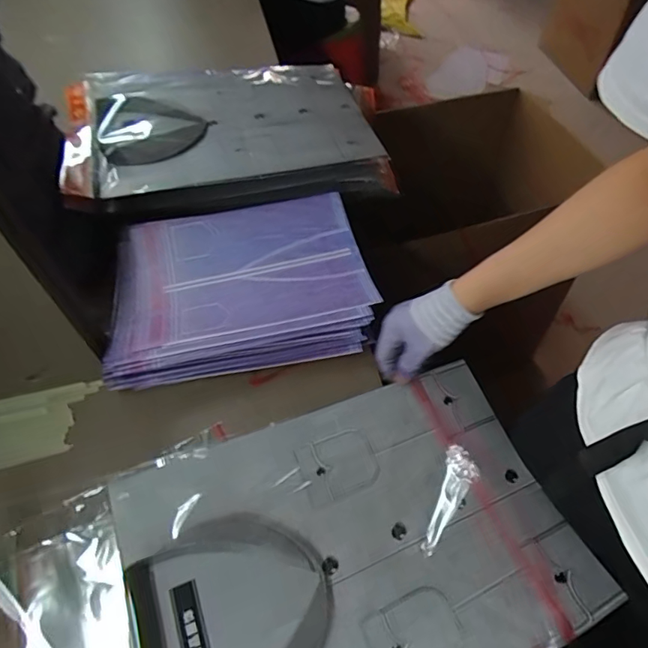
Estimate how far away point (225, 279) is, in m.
0.57
